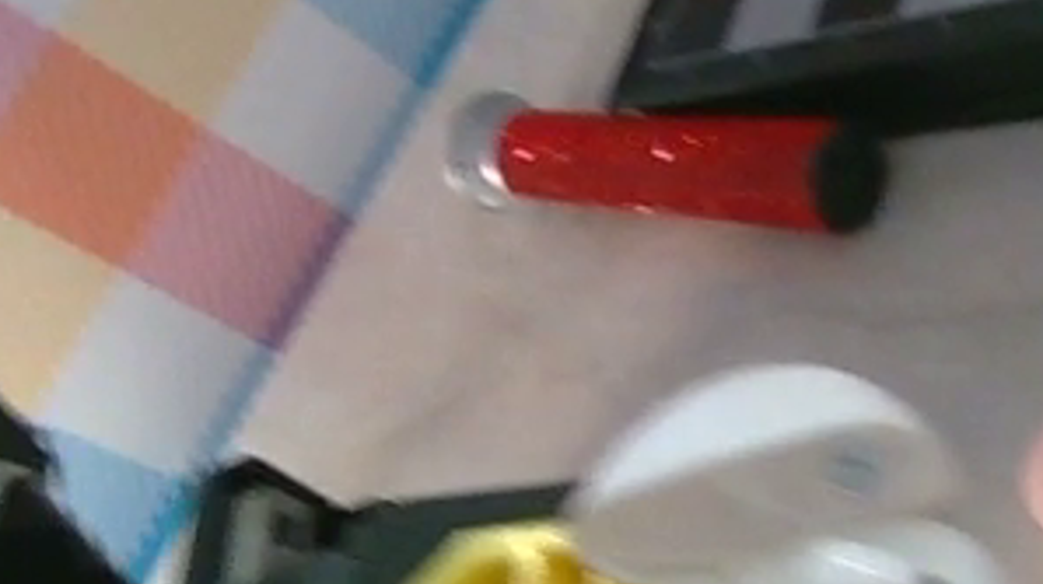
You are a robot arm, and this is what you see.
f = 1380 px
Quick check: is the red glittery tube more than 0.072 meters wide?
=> No.
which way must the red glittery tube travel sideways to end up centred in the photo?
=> Left.
